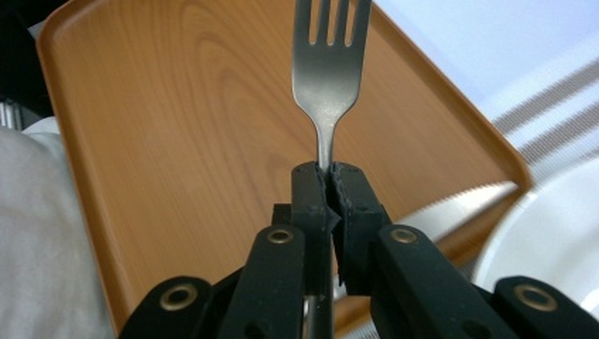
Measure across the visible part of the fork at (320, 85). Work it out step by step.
Actual span ≈ 2.2 cm
Endpoints: (292, 83), (357, 89)
Span in pixels = sqrt((357 - 292)^2 + (89 - 83)^2) = 65 px
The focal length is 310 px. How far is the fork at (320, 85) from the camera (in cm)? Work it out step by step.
Distance = focal length * actual span / span in pixels = 310 * 2.2 / 65 = 10.5 cm
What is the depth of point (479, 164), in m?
0.186
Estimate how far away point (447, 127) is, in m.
0.196
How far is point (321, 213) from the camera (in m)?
0.077
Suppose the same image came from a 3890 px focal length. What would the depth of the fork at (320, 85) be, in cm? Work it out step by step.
Distance = focal length * actual span / span in pixels = 3890 * 2.2 / 65 = 131.7 cm
